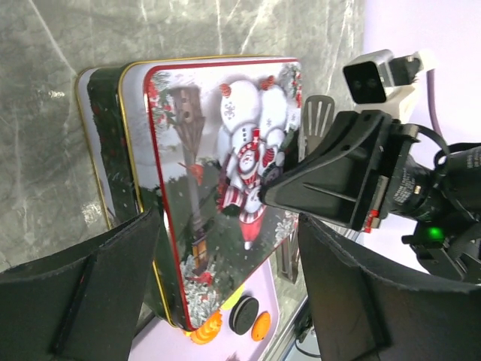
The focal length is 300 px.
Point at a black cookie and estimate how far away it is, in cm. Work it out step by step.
Pixel: (243, 317)
Opposite edges: (235, 332), (252, 297)
Size in pixels = sqrt((252 - 235)^2 + (332 - 297)^2) = 39 px
Physical size: about 4.4 cm
Distance = focal length * physical size / size in pixels = 300 * 4.4 / 39 = 33.8 cm
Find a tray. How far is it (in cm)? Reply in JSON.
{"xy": [161, 341], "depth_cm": 26.7}
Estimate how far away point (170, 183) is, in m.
0.16
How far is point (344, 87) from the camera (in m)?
0.50
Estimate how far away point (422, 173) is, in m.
0.27
